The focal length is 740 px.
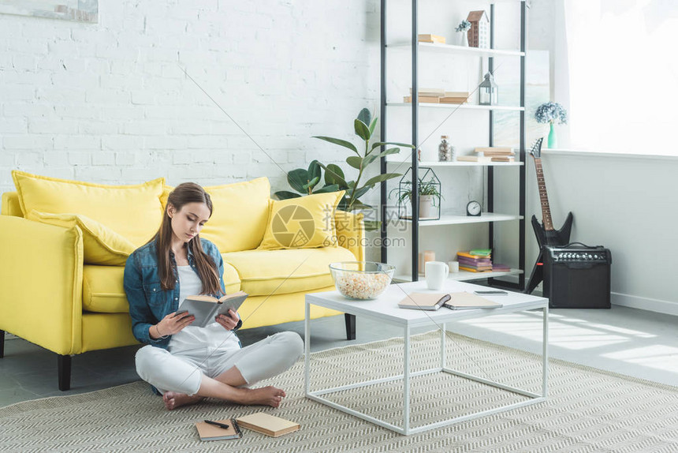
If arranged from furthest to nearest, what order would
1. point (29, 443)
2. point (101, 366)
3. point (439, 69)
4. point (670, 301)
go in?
point (439, 69) > point (670, 301) > point (101, 366) > point (29, 443)

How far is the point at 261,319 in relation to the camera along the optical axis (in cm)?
323

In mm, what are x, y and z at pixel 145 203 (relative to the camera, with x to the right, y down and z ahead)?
(-870, -105, 3336)

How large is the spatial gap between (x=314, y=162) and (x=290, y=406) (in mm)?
1954

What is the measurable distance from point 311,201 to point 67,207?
3.77 feet

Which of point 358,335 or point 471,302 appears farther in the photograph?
point 358,335

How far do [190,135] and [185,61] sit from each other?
38 centimetres

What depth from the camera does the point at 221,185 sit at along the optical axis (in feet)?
12.4

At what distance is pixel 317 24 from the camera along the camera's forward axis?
4.42 m

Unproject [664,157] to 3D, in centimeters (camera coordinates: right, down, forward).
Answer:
(180, -38, 410)

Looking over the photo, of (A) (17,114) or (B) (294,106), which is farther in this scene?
(B) (294,106)

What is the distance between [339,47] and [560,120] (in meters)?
1.54

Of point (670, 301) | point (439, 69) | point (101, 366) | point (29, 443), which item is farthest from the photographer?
point (439, 69)

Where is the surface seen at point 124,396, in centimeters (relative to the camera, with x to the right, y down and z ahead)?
(-77, 61, 267)

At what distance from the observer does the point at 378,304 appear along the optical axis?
98.6 inches

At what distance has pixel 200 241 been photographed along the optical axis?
2.71 metres

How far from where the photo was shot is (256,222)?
145 inches

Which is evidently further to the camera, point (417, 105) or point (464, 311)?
point (417, 105)

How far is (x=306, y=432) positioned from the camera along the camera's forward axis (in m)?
2.32

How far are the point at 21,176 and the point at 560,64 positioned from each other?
3.48 metres

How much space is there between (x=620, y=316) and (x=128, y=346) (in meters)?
2.65

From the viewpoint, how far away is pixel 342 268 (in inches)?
103

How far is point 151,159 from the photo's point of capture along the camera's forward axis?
152 inches
